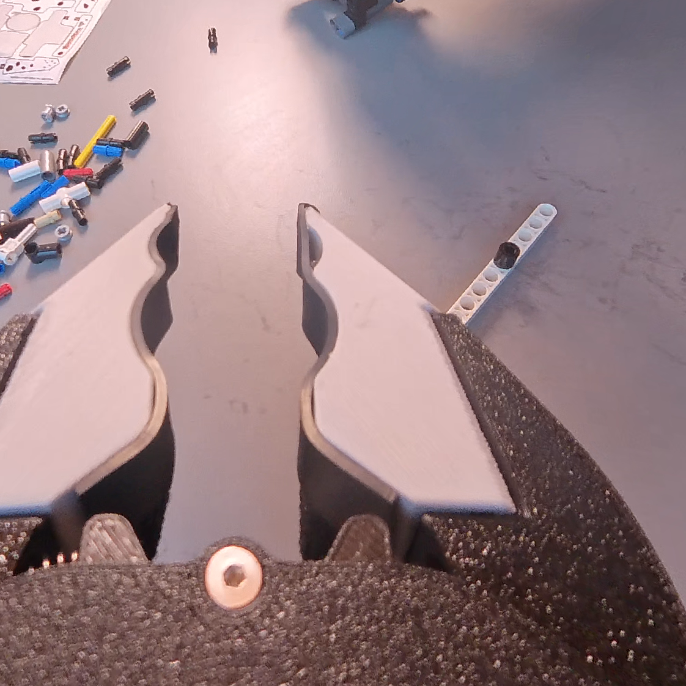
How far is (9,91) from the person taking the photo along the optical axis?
25.7 centimetres

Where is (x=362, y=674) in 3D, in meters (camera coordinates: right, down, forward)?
(0.001, 0.030, 0.052)

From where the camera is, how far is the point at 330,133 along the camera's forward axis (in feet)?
0.80

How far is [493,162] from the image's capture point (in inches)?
9.22

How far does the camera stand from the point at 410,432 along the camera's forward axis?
7.9 centimetres

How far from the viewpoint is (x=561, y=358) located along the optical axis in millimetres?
196

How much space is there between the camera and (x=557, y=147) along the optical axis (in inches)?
9.38

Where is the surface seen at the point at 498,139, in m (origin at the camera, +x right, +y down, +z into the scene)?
(0.071, -0.099, 0.240)

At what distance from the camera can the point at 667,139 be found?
23.9cm

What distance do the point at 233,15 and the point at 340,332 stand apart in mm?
294

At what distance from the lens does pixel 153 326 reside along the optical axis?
10.0cm

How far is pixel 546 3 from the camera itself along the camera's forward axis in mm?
283

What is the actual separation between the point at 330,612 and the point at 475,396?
0.04m

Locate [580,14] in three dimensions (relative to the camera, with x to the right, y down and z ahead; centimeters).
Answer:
(12.9, -18.5, 27.8)
